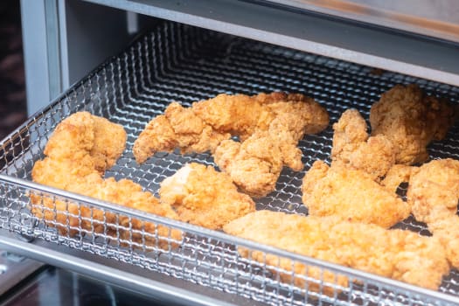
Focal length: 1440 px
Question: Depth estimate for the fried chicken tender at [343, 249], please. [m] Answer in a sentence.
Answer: The camera is separated from the fried chicken tender at [343, 249] by 0.651 m.

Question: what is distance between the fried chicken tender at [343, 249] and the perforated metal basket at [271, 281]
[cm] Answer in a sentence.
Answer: Between the fried chicken tender at [343, 249] and the perforated metal basket at [271, 281], the distance is 3.6 cm.

